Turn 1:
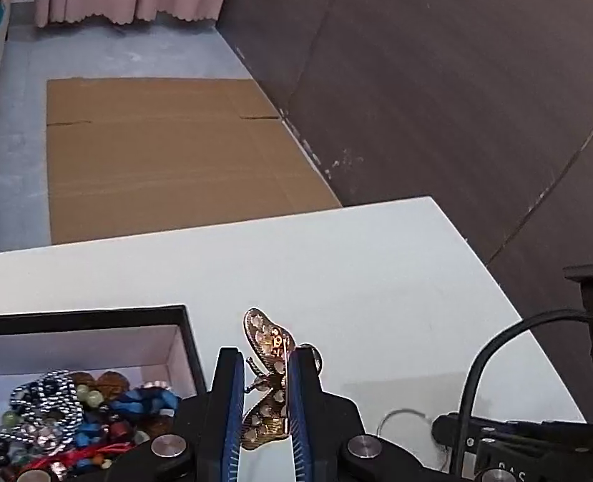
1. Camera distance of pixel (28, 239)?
About 0.732 m.
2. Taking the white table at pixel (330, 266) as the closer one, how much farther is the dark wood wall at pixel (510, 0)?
The dark wood wall at pixel (510, 0) is farther by 0.300 m.
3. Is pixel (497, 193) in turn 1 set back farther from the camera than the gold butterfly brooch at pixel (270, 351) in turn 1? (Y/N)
Y
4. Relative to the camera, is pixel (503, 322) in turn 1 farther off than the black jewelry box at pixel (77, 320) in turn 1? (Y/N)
Y
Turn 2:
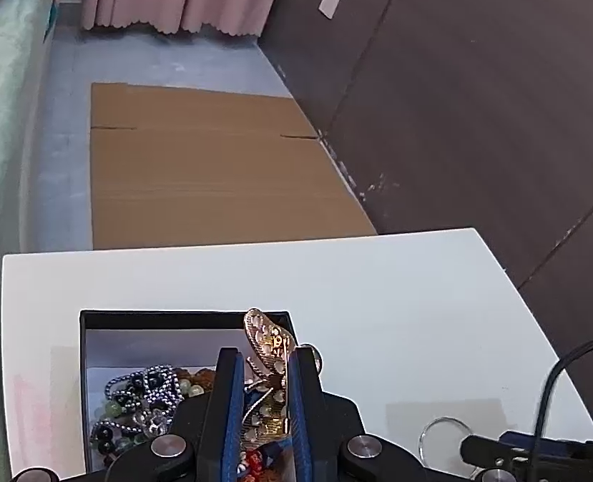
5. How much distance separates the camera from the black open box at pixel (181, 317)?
The camera is 0.202 m from the black open box at pixel (181, 317).
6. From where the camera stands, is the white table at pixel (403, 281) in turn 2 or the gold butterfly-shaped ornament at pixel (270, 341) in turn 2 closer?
The closer one is the gold butterfly-shaped ornament.
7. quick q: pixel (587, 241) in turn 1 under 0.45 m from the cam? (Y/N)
N
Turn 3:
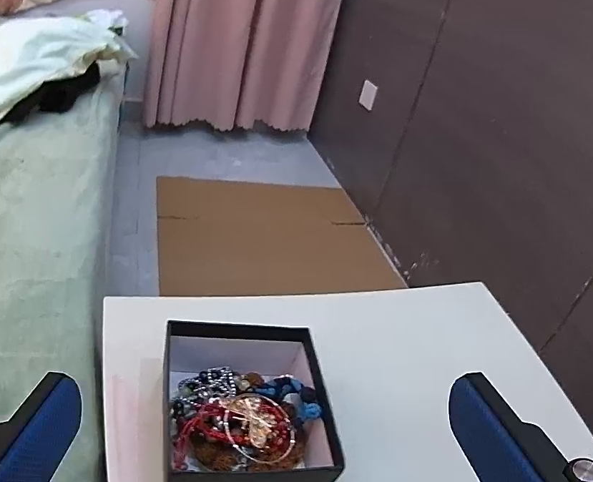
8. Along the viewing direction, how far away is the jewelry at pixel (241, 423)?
That's 0.261 m.
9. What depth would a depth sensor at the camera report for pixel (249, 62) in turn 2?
Its depth is about 1.561 m.
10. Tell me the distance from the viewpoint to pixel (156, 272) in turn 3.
Roughly 1.042 m from the viewpoint.
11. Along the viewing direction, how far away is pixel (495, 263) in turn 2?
It's about 0.421 m away.
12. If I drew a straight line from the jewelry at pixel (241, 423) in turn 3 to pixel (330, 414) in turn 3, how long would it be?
Roughly 0.056 m in a straight line.
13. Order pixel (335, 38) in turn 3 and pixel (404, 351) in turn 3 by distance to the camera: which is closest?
Pixel (404, 351) in turn 3, it seems.
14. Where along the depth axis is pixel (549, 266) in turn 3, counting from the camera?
0.782 m.
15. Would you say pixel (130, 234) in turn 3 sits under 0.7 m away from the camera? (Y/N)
N
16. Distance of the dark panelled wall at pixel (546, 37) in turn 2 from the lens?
It's 0.658 m away.
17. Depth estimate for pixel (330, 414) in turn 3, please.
Pixel (330, 414) in turn 3 sits about 0.260 m away.
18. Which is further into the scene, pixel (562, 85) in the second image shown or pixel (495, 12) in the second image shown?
That would be pixel (495, 12) in the second image shown.
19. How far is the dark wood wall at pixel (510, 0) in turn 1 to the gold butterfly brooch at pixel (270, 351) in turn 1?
That's roughly 0.772 m.
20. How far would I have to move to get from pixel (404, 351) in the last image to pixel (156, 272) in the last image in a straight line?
I'd say 0.780 m.
